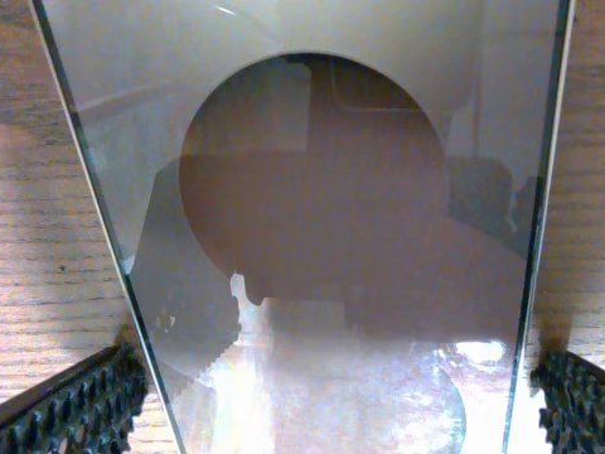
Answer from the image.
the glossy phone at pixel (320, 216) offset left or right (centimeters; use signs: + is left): 0.4
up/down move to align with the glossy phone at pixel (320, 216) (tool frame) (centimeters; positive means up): 4.2
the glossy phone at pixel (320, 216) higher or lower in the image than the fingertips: higher
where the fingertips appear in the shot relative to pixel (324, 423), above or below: above
